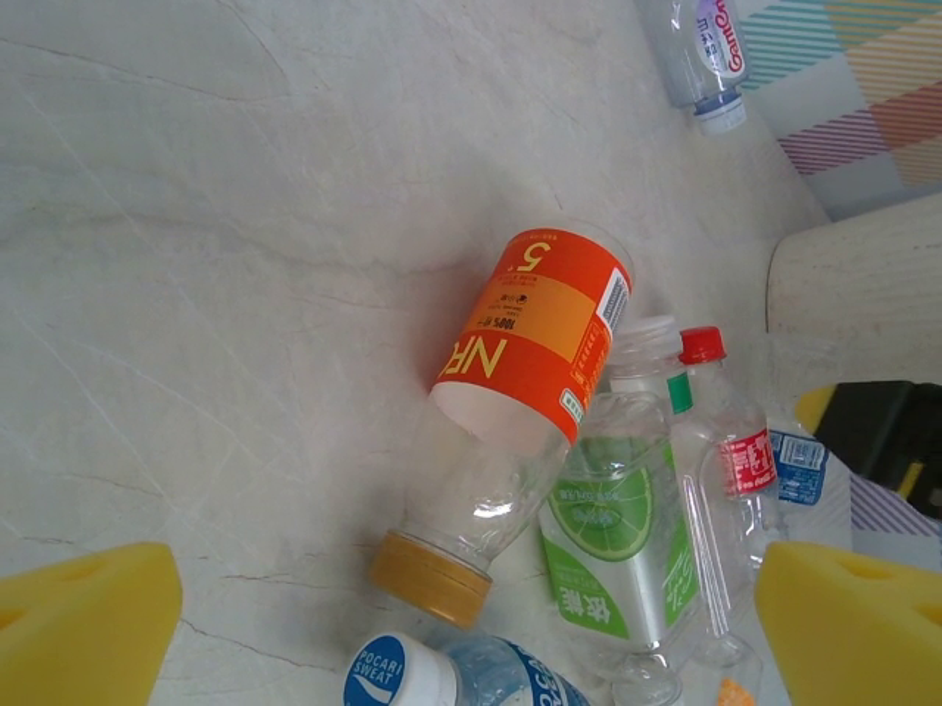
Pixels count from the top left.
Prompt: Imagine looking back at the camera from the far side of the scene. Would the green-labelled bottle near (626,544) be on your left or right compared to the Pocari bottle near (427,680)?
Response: left

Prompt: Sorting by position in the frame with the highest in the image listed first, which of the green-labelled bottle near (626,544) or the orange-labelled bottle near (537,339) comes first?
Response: the orange-labelled bottle

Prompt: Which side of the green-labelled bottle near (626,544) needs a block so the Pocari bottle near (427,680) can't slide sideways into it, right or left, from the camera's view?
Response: left

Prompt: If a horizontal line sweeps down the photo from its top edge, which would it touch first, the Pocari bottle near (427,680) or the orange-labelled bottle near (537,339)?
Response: the orange-labelled bottle

